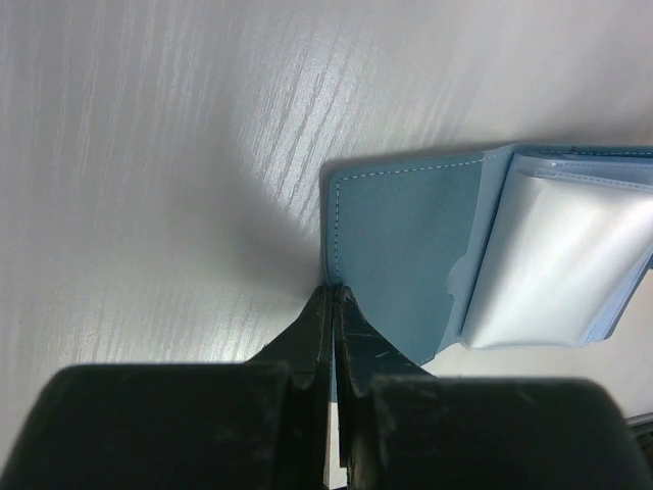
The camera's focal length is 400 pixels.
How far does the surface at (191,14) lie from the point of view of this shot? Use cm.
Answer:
The depth is 9.0 centimeters.
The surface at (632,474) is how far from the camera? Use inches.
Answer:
Roughly 1.1 inches.
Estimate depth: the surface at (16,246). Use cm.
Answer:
Around 10.0 centimeters.
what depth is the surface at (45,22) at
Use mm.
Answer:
I'd say 81 millimeters.
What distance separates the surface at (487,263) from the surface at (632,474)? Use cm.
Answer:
15.2 centimeters
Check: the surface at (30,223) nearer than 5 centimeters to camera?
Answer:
Nope.
